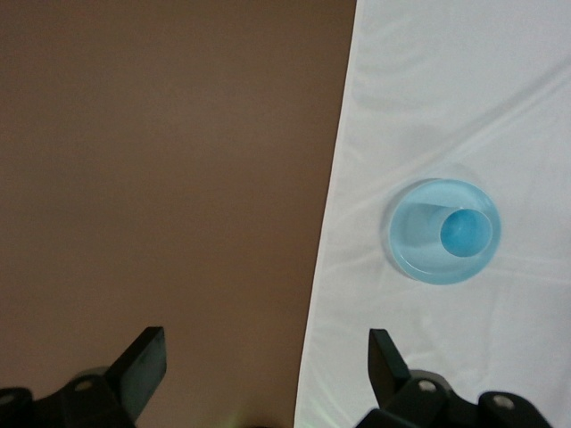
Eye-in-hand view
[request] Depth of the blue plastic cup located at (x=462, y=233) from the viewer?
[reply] 56.7 cm
